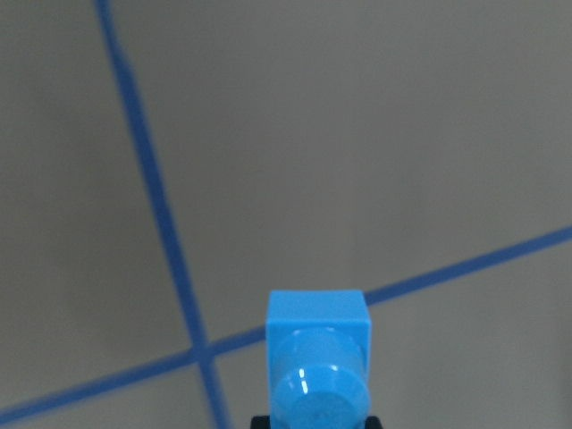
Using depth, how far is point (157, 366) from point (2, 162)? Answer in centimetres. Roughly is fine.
~14 cm.
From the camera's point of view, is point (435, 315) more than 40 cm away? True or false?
False.
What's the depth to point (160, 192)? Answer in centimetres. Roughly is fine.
~23 cm.
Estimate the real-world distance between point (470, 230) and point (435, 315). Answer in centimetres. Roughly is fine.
~6 cm.
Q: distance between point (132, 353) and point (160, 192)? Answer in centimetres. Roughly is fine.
~10 cm.
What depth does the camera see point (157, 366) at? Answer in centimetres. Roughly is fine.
~26 cm.
